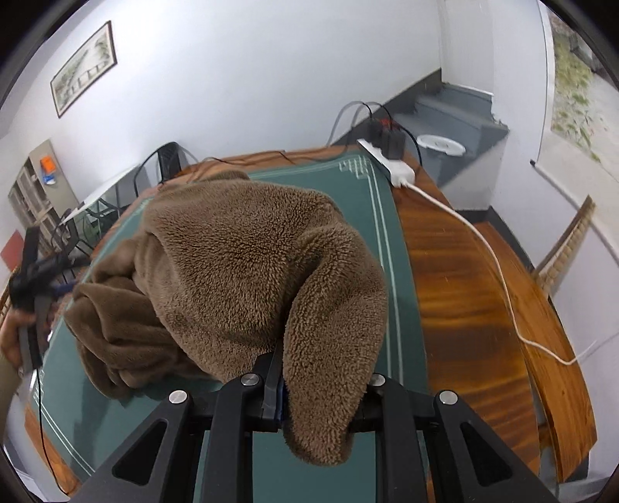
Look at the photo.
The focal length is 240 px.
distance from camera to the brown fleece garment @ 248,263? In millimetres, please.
91 mm
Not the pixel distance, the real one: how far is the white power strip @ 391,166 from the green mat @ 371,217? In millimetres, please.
165 mm
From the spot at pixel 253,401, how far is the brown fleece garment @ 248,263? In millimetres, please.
51 mm
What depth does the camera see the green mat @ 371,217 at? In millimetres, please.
400 mm
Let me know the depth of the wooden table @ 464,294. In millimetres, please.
276 mm
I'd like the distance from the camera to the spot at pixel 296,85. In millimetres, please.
1471 mm
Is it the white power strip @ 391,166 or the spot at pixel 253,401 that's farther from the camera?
the white power strip @ 391,166
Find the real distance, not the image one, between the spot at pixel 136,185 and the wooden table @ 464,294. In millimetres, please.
2741 mm
